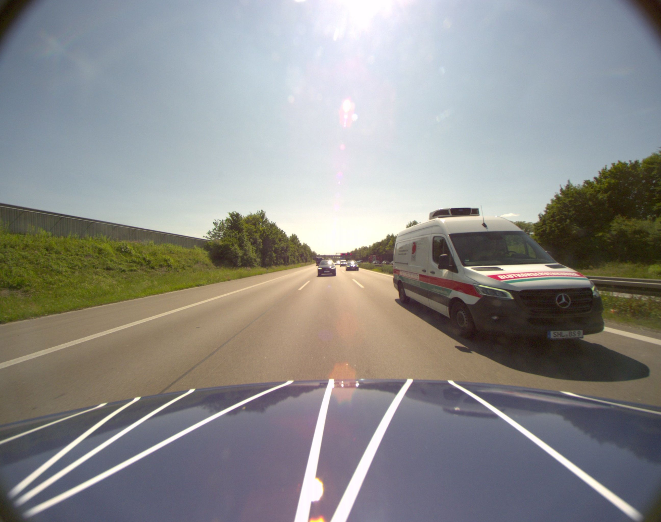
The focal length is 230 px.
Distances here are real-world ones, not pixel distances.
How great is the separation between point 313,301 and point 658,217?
40.5 meters

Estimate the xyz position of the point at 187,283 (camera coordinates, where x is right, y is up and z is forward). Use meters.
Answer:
(-10.59, -1.45, 17.05)

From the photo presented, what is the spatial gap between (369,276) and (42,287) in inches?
826

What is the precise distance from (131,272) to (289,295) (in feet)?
48.3

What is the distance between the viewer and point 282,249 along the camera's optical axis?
66104 mm

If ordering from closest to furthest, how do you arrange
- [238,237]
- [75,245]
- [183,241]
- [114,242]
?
[75,245]
[114,242]
[183,241]
[238,237]

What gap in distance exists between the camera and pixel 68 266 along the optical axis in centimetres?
1389

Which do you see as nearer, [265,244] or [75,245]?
[75,245]

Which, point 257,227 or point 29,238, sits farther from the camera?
point 257,227

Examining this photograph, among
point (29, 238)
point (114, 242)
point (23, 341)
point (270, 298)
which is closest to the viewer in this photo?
point (23, 341)

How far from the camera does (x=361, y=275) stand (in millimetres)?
23898

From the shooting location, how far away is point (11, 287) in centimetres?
1059

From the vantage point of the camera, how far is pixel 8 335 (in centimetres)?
625

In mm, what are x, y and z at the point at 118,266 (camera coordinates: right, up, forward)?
(-15779, -206, 17198)

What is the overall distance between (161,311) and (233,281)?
1405cm

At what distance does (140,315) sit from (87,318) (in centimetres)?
167

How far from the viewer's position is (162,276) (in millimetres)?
19676

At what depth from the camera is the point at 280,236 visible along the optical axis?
66.3 meters

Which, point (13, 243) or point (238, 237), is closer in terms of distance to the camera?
point (13, 243)

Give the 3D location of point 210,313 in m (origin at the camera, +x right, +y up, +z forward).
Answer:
(-4.18, -1.71, 7.96)

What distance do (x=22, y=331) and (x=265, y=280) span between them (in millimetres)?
15854

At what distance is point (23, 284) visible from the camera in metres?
10.9

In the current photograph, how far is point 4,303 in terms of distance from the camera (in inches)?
351
